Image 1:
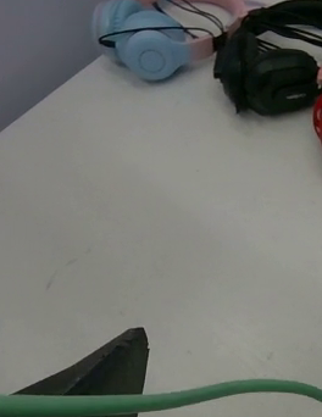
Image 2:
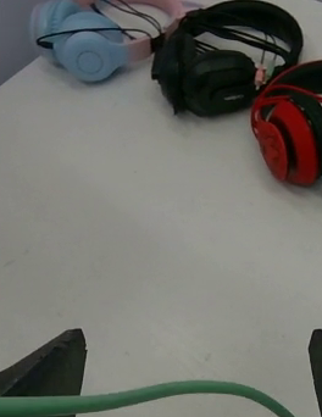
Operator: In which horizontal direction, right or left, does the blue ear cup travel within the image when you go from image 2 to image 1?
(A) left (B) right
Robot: (B) right
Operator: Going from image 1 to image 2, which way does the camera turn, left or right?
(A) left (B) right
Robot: (B) right
